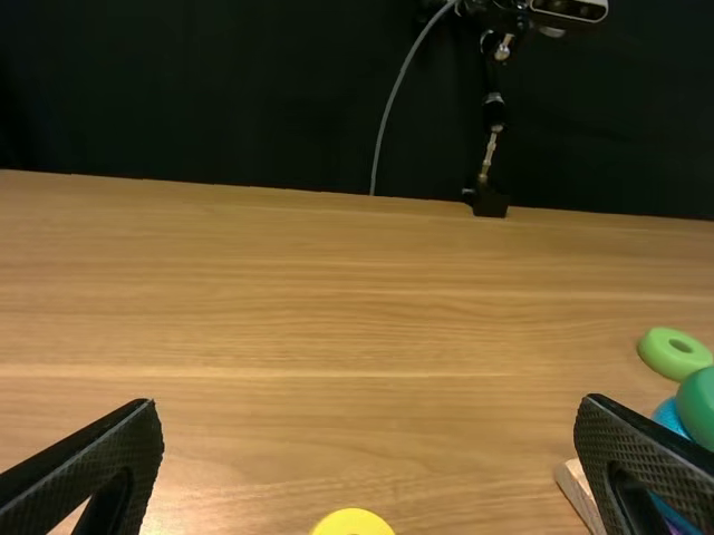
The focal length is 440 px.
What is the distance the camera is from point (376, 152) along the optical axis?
672 mm

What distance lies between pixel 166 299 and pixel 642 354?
403mm

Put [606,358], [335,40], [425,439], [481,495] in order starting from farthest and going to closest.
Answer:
[335,40]
[606,358]
[425,439]
[481,495]

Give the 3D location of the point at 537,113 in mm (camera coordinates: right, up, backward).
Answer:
(283, 245, -695)

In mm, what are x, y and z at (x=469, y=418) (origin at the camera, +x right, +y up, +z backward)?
(72, -102, -290)

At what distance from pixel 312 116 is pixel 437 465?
0.533 meters

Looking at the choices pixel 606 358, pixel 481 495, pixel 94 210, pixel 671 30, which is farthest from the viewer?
pixel 671 30

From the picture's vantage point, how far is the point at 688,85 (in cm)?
69.6

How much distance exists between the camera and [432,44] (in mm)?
621

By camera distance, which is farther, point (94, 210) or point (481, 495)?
point (94, 210)

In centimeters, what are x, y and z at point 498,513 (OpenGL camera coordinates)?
(7.4, -13.5, -23.5)

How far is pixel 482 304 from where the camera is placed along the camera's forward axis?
1.351 ft

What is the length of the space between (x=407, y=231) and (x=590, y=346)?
0.240 metres

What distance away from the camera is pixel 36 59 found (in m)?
0.571

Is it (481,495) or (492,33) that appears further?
(492,33)

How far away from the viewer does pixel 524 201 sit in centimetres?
77.1

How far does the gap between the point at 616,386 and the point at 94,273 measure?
0.442m

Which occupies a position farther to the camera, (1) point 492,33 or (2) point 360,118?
(2) point 360,118

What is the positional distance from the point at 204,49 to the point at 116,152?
0.664 ft

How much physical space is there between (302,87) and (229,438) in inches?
20.36

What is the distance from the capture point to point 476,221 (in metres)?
0.586

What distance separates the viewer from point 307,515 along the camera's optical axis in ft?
0.725

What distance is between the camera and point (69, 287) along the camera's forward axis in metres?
0.358
